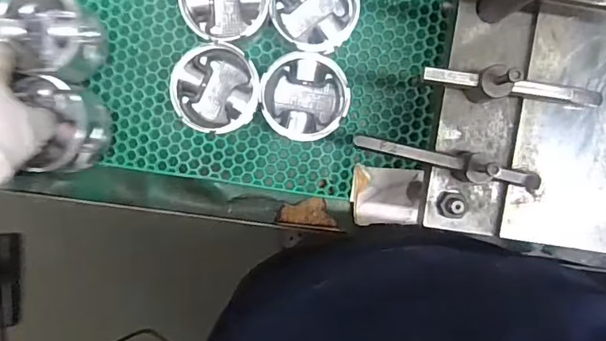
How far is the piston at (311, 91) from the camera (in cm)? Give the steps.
Opposite edges: (304, 51), (304, 142)
Physical size: about 8.4 cm
Apparent size = 142 - 51 = 91 px
Focal length: about 490 px
Distance = focal length * physical size / apparent size = 490 * 8.4 / 91 = 45.2 cm
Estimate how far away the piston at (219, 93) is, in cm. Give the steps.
Opposite edges: (217, 42), (217, 134)
Physical size: about 8.5 cm
Apparent size = 134 - 42 = 92 px
Distance = focal length * physical size / apparent size = 490 * 8.5 / 92 = 45.3 cm
